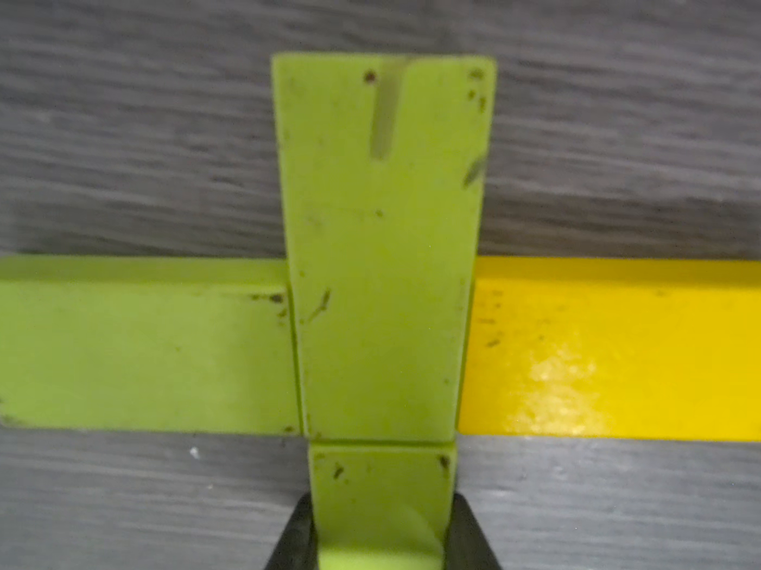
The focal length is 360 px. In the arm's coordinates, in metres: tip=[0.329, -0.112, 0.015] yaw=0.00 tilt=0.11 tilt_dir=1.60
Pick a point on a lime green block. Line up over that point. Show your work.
Lime green block: at (102, 342)
Where the gripper would land: (375, 518)
Offset right in the picture ≈ -0.047 m
Offset up in the picture ≈ 0.054 m
Picture right, in the arm's axes = (cos(yaw), sin(yaw)) = (cos(0.00), sin(0.00)) = (1.000, 0.000)
Picture up, in the arm's axes = (-sin(yaw), cos(yaw)) = (0.000, 1.000)
Move = offset right × picture right + offset up × picture up = -0.047 × (1.000, 0.000) + 0.054 × (0.000, 1.000) = (-0.047, 0.054) m
Target = tip + move = (0.329, -0.112) + (-0.047, 0.054) = (0.282, -0.058) m
Distance to move = √((-0.047)² + 0.054²) = 0.072 m
Lined up before the move (within 0.02 m)? 0.072 ≥ 0.02, so no
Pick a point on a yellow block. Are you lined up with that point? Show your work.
Yellow block: at (623, 348)
Where the gripper would land: (375, 518)
Offset right in the picture ≈ 0.042 m
Offset up in the picture ≈ 0.054 m
Picture right, in the arm's axes = (cos(yaw), sin(yaw)) = (cos(0.00), sin(0.00)) = (1.000, 0.000)
Picture up, in the arm's axes = (-sin(yaw), cos(yaw)) = (0.000, 1.000)
Move = offset right × picture right + offset up × picture up = 0.042 × (1.000, 0.000) + 0.054 × (0.000, 1.000) = (0.042, 0.054) m
Target = tip + move = (0.329, -0.112) + (0.042, 0.054) = (0.371, -0.058) m
Distance to move = √(0.042² + 0.054²) = 0.068 m
Lined up (within 0.02 m)? 0.068 ≥ 0.02, so no
